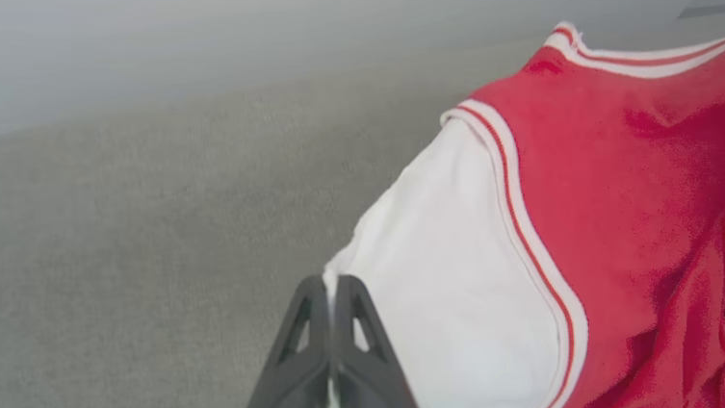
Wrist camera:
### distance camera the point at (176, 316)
Estimated at 276 millimetres.

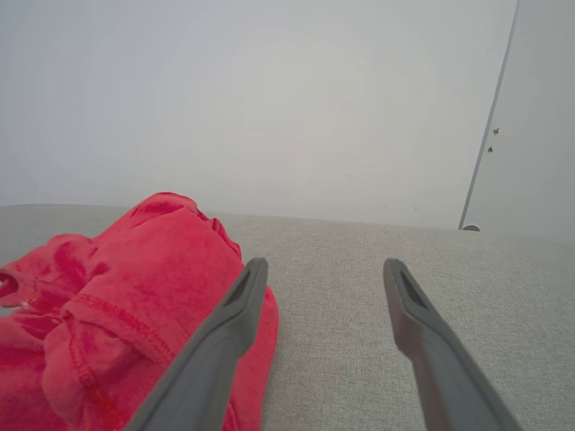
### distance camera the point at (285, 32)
Estimated at 523 millimetres.

